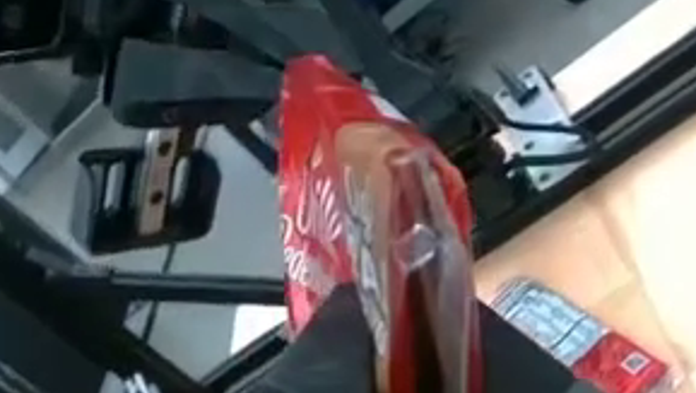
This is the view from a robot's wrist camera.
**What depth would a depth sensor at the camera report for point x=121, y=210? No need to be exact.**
0.27m

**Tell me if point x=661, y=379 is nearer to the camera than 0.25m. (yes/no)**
no

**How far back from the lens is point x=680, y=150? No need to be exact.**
0.59m

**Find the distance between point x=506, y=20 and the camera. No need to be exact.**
2.89m

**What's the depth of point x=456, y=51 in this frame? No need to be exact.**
3.03m

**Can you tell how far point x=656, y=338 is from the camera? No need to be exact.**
0.49m

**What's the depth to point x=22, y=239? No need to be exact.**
0.66m

